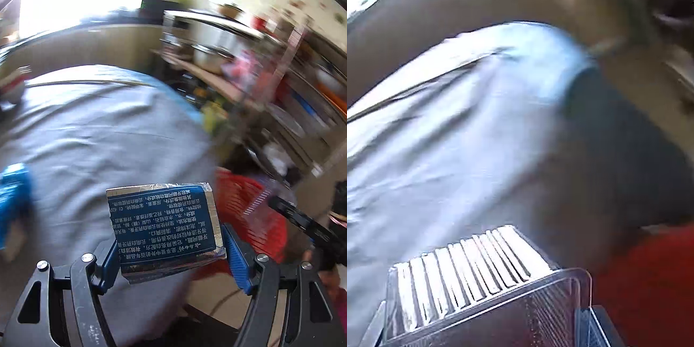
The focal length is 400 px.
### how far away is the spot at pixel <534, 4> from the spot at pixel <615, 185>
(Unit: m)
1.43 m.

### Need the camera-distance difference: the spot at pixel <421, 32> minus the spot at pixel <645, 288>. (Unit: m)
1.33 m.

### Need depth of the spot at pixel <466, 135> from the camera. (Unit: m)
0.38 m.

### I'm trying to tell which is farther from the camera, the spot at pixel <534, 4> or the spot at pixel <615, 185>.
The spot at pixel <534, 4>.

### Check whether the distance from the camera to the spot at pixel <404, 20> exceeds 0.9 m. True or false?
True.

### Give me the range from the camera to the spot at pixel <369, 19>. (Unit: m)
1.52 m.

